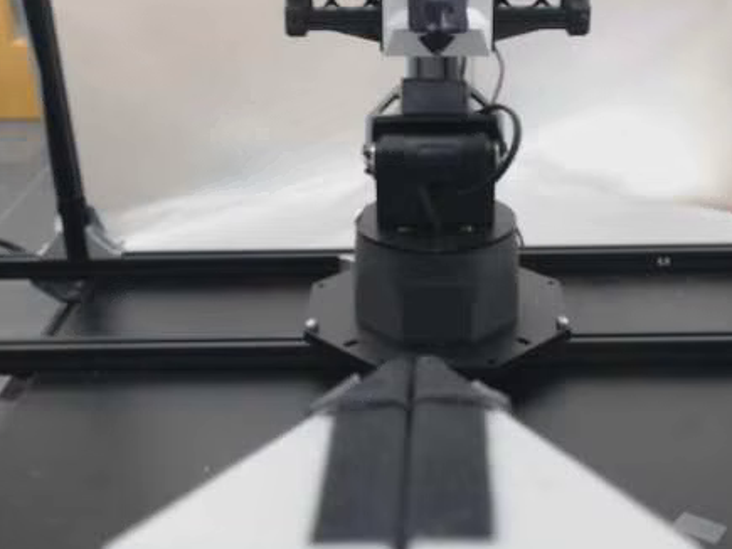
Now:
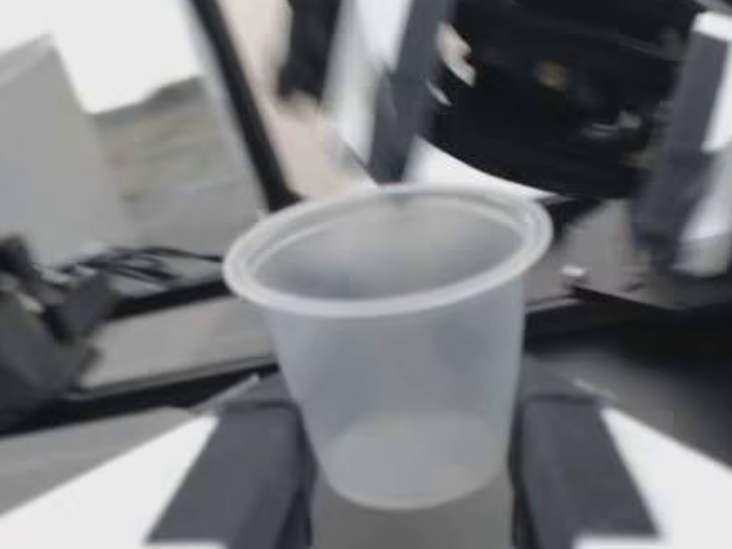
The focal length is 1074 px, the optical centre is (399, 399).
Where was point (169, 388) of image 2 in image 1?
out of view
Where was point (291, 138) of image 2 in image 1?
[89, 156]
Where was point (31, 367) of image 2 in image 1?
out of view
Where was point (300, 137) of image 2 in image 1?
[96, 156]
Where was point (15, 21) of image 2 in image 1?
out of view
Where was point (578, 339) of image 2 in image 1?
[306, 373]
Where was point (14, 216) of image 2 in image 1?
out of view
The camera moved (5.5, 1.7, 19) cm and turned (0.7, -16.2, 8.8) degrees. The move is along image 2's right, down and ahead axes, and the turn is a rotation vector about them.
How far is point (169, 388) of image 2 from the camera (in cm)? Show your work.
In image 1: out of view, so can't triangulate
Estimated depth ≈ 70.8 cm
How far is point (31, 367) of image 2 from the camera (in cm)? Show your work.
In image 1: out of view, so can't triangulate
Estimated depth ≈ 73.3 cm
